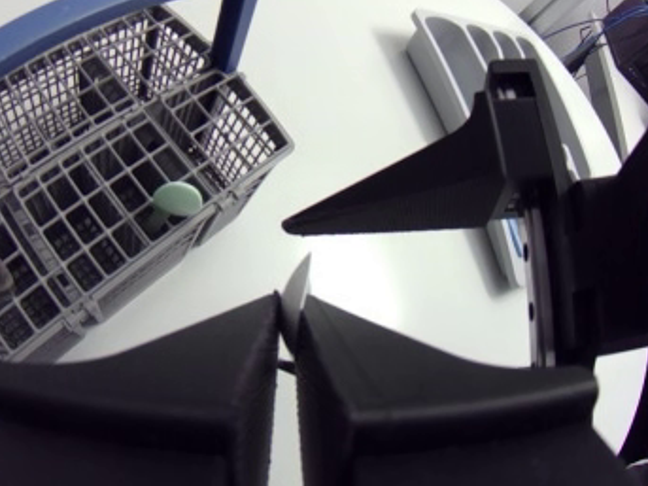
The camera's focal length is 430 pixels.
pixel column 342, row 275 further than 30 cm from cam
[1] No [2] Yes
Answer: 2
